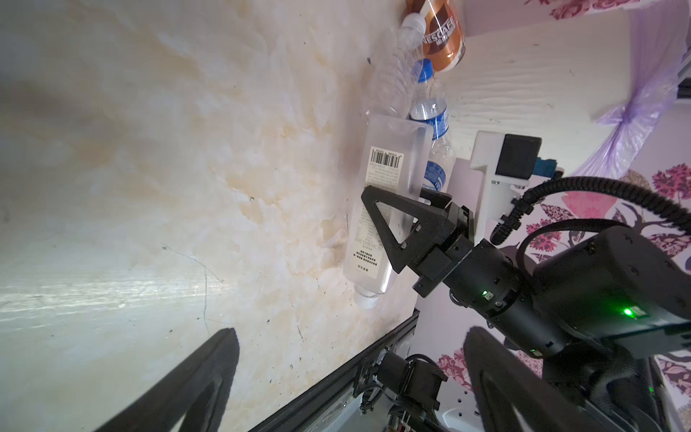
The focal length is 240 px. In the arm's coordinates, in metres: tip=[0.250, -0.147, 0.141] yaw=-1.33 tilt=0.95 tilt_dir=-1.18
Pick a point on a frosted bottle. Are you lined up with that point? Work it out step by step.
Frosted bottle: at (387, 165)
Spot straight below the gripper: (190, 243)
Error right in the image ~ 0.160 m
Error up in the image ~ 0.034 m
Image right, in the arm's axes = (cos(yaw), sin(yaw)) = (cos(-1.33), sin(-1.33)) = (0.238, -0.971)
Image up, in the arm's axes = (-sin(yaw), cos(yaw)) = (0.971, 0.238)
Move = error right * image right + error up * image up = 0.160 * (0.238, -0.971) + 0.034 * (0.971, 0.238) = (0.071, -0.147) m
Target = tip + move = (0.250, -0.147) + (0.071, -0.147) = (0.321, -0.294) m
Distance to move = sqrt(0.071**2 + (-0.147)**2) = 0.163 m
Lined up (within 0.02 m)? 0.163 >= 0.02, so no
